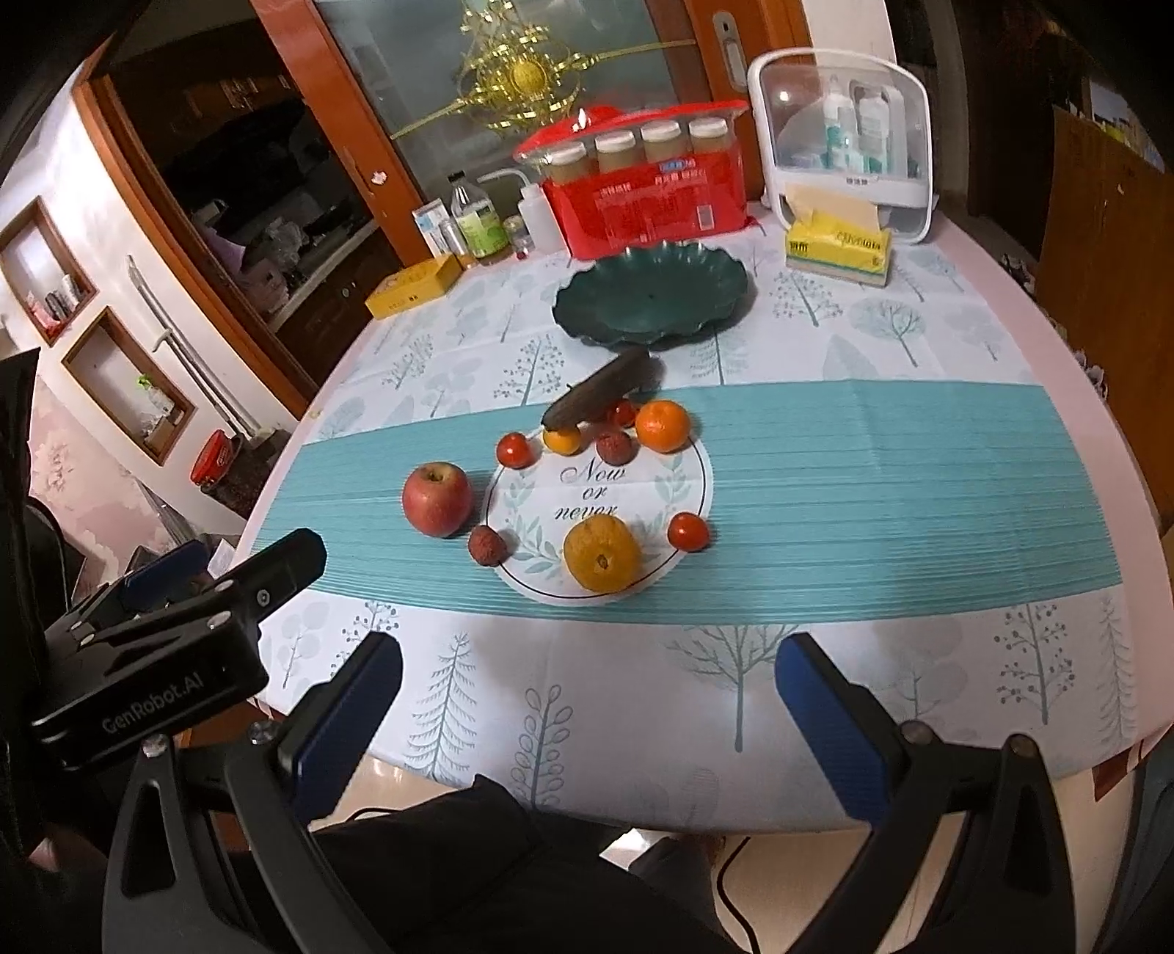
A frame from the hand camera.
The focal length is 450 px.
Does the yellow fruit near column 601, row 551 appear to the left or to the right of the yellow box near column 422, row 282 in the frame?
Right.
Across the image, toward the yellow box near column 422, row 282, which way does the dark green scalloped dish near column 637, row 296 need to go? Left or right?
Left.
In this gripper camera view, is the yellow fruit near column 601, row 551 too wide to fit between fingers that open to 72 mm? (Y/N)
N.
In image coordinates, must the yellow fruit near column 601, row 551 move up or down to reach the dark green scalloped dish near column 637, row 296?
Up.
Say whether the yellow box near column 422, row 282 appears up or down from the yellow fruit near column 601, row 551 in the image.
Up.
